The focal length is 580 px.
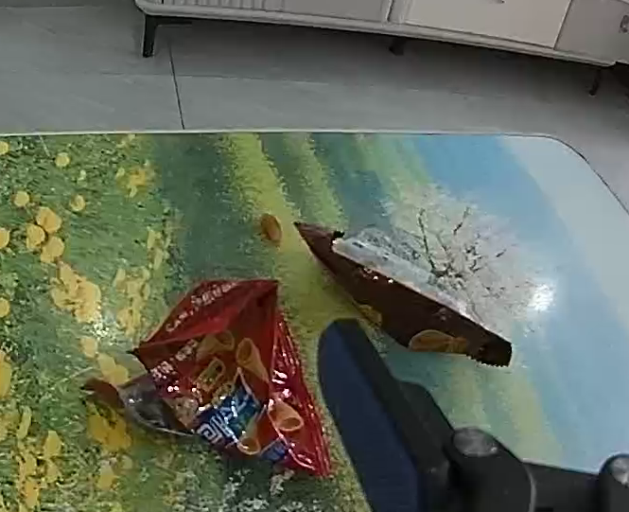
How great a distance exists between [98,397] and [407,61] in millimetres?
1545

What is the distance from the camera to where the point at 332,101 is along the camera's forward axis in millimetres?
1340

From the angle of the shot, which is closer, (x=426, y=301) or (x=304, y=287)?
(x=426, y=301)

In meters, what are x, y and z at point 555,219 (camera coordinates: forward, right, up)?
(0.385, 0.172, 0.020)

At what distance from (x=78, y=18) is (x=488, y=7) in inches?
44.80

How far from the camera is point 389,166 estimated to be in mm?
375

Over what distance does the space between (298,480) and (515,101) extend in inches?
62.59

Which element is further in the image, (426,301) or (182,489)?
(426,301)

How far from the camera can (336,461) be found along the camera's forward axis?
9.00 inches

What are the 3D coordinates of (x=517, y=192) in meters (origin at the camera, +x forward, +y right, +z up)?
(0.394, 0.146, 0.039)

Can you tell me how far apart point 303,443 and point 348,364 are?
0.114 meters

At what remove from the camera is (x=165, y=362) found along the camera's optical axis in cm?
21.0

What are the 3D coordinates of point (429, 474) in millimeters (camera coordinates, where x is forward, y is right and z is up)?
(78, 18, -31)

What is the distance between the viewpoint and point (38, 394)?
211 mm

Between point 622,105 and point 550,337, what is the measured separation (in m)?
1.907

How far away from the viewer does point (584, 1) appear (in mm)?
1532

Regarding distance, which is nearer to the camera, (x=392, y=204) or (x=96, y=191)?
(x=96, y=191)

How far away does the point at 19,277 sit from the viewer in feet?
0.804

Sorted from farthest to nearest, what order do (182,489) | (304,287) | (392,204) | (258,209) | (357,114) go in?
(357,114)
(392,204)
(258,209)
(304,287)
(182,489)

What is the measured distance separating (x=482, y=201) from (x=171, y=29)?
4.193 ft

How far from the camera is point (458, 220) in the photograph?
0.355m

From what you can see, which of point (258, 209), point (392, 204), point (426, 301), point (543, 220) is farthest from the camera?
point (543, 220)

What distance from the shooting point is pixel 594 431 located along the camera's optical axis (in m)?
0.269
